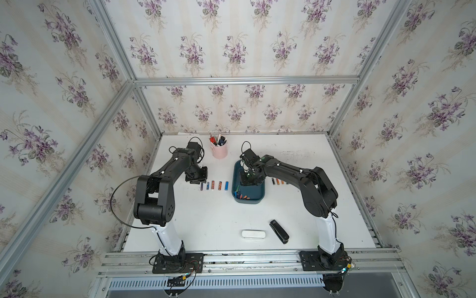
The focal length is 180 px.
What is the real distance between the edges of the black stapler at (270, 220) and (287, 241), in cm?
10.8
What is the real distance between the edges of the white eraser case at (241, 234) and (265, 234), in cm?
10.7
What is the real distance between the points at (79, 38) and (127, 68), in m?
0.238
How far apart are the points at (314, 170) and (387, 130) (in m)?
0.555
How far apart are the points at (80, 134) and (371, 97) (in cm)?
130.7
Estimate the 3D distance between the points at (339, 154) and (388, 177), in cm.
35.4
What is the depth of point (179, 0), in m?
0.732
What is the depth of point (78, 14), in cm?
68.1
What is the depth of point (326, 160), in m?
1.110
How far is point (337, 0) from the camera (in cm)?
74.3
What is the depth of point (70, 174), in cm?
57.4
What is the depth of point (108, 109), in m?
0.774
